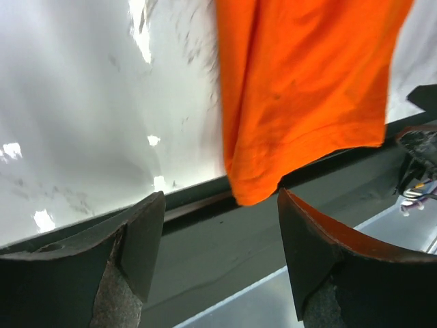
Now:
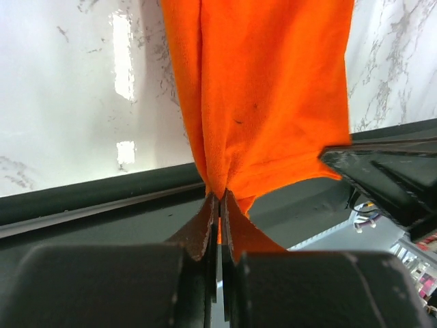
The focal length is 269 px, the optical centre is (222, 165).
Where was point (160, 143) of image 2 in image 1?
[211, 156]
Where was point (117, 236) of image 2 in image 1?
[173, 247]
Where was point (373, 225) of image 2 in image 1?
[421, 207]
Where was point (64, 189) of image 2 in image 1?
[122, 210]
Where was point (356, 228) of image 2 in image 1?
[403, 211]
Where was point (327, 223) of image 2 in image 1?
[373, 210]
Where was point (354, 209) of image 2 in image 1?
[402, 194]
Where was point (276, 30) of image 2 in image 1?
[334, 22]
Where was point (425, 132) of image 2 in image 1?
out of view
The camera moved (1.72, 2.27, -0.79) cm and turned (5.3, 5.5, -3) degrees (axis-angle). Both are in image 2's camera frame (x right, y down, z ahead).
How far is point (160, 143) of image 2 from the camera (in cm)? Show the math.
Same point in image 1: (211, 156)
Lens distortion: small
Corrected for the turn = (211, 156) rotated by (-5.3, -5.5, 3) degrees = (185, 180)
Parallax in y = 180 − 143 = 37 px
Pixels from centre = 180 − 165 = 15 px
Depth = (focal length × move down − pixels from centre × move ahead) ÷ parallax = (269 × 2.27 − 15 × (-0.79)) ÷ 37 = (610.63 − (-11.85)) ÷ 37 = 622.48 ÷ 37 = 16.8 cm
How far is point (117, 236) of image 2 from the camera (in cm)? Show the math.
Same point in image 1: (173, 247)
Lens distortion: small
Corrected for the turn = (173, 247) rotated by (-5.3, -5.5, 3) degrees = (138, 274)
Parallax in y = 274 − 236 = 38 px
Pixels from centre = 274 − 165 = 109 px
Depth = (focal length × move down − pixels from centre × move ahead) ÷ parallax = (269 × 2.27 − 109 × (-0.79)) ÷ 38 = (610.63 − (-86.11)) ÷ 38 = 696.74 ÷ 38 = 18.3 cm
